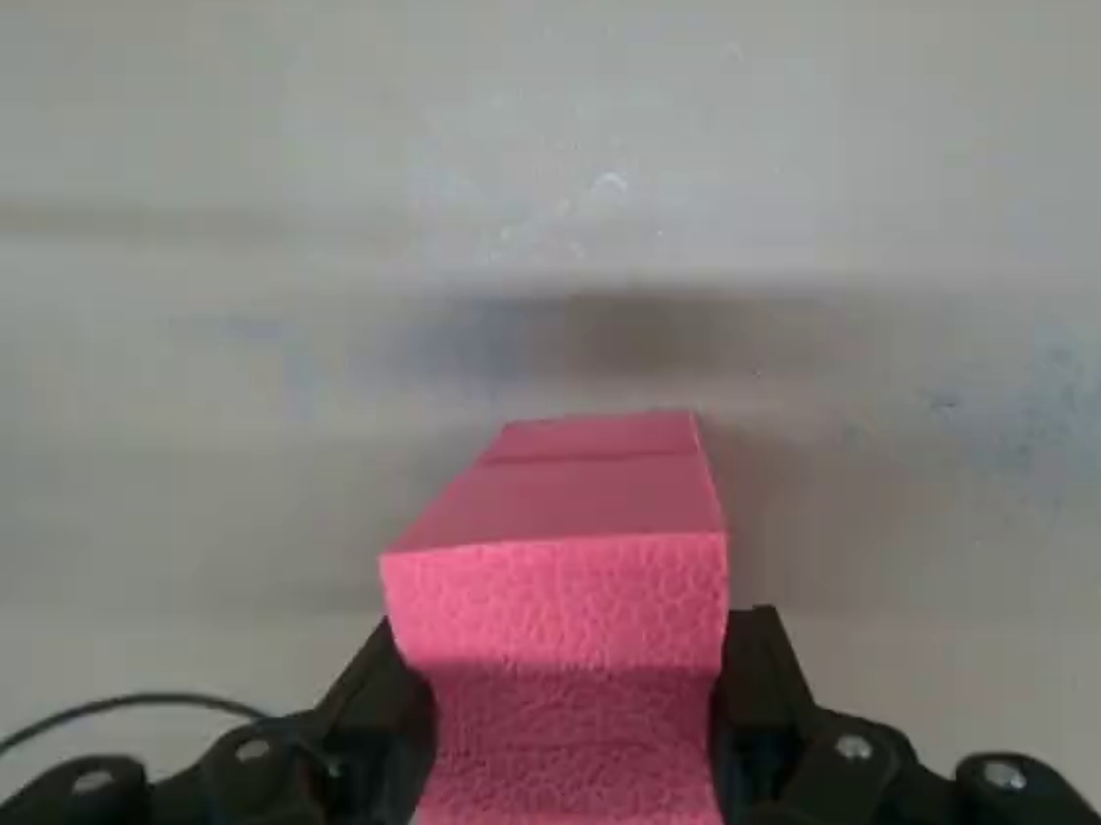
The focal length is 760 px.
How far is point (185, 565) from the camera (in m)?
0.260
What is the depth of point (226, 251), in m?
0.240
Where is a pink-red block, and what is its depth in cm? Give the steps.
Location: (555, 592)
Edges: (398, 644), (723, 627)
Span in pixels = √((723 - 398)² + (644 - 627)²) = 325 px
Real span ≈ 5.1 cm
Depth = focal length · real span / span in pixels = 760 · 5.1 / 325 = 11.9 cm
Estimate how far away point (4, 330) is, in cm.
24.5
